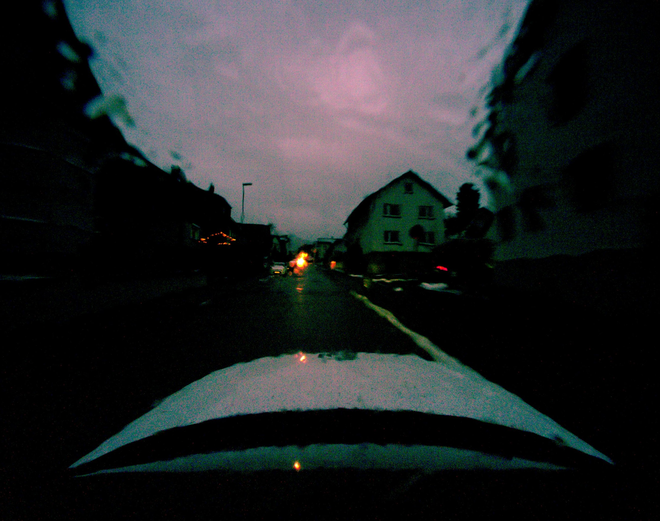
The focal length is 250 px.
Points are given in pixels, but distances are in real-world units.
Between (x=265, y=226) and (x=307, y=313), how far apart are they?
39923 millimetres

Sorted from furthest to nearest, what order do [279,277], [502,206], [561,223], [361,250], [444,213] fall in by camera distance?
[361,250] → [444,213] → [279,277] → [502,206] → [561,223]

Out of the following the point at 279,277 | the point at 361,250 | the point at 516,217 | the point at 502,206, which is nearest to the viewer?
the point at 516,217

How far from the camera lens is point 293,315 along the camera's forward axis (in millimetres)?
7246

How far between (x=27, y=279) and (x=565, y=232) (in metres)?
12.7

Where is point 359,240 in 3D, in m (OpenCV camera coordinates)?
(3.26, -2.39, 31.76)

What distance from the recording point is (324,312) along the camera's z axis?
25.6ft

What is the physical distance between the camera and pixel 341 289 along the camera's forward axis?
14291mm

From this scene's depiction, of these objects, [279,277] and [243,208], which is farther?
[279,277]

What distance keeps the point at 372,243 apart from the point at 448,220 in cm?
913

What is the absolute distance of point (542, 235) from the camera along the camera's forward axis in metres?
7.41

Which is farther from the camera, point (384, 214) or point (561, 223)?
point (384, 214)

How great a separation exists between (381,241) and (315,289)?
14.7 metres

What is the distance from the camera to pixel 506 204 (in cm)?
1015

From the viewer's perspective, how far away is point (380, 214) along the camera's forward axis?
2692 centimetres

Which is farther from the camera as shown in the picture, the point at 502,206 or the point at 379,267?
the point at 379,267

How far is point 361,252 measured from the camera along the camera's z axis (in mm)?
27244

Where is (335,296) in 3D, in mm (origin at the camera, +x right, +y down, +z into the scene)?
(40, 1677, 11146)

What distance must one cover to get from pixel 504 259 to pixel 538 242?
2.94m

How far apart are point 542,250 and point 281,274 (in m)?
22.7

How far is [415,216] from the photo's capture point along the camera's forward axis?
27.6 meters

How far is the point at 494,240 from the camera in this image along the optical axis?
1169 centimetres

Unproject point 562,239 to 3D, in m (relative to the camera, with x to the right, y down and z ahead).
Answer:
(5.95, -0.51, 6.45)
